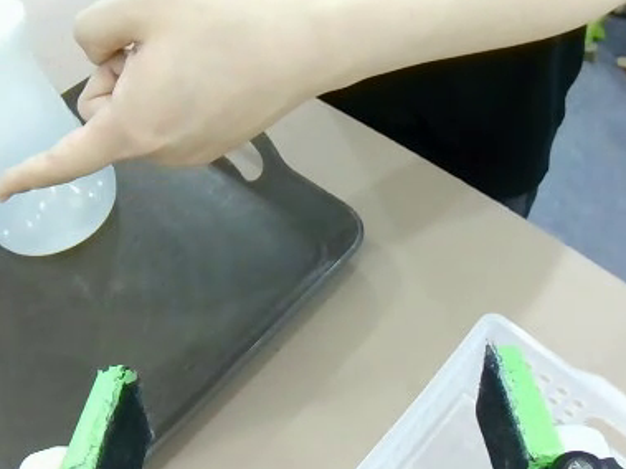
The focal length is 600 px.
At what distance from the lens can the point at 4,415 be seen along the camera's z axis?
0.333m

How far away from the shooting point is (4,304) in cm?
38.0

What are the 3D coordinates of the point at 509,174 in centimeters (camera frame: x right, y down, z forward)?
(19.7, -6.0, 57.7)

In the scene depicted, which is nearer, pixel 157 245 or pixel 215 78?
pixel 215 78

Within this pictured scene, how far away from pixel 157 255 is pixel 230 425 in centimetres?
13.5

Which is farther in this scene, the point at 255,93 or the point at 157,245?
the point at 157,245

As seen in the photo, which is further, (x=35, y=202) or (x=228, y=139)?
(x=35, y=202)

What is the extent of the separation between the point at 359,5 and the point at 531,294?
253mm

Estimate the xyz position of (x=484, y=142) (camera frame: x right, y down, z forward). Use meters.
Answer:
(0.161, -0.086, 0.543)

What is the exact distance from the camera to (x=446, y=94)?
518 mm

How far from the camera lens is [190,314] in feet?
1.265

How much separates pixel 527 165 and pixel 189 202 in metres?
0.340

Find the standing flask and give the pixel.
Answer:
[28, 154]

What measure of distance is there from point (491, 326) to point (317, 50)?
0.551 feet

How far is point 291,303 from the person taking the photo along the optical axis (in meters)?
0.394

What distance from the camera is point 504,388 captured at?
116mm

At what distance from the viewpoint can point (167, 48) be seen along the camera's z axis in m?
0.230

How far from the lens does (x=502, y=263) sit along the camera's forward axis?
1.387 feet
